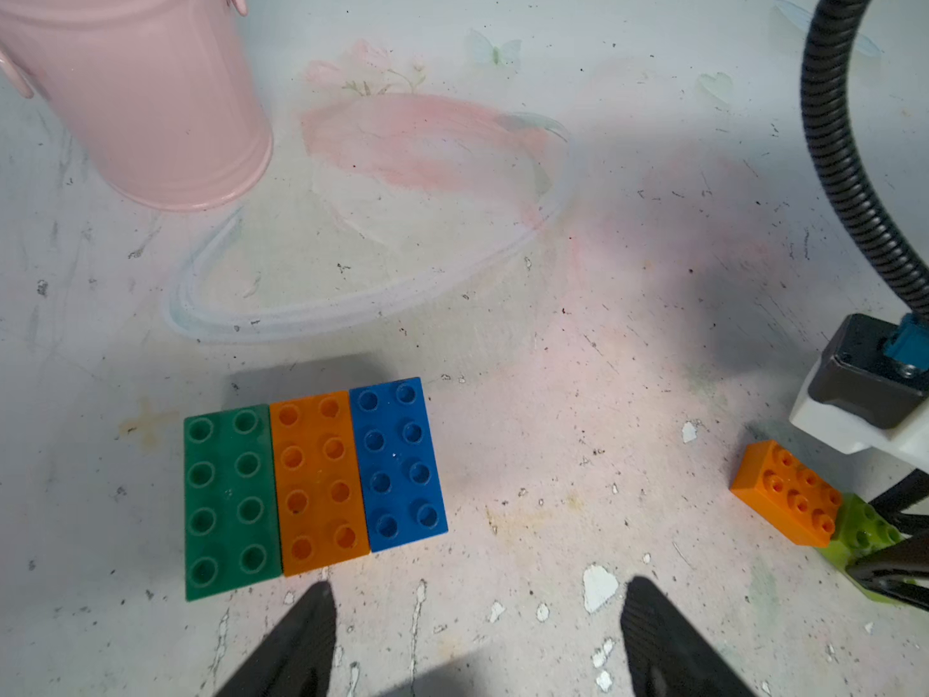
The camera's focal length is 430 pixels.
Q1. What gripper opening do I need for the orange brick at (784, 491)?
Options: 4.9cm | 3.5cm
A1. 3.5cm

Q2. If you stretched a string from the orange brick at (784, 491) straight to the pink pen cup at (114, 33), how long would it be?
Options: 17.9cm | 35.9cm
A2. 35.9cm

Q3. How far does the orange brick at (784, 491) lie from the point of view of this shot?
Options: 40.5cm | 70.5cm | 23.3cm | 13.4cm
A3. 23.3cm

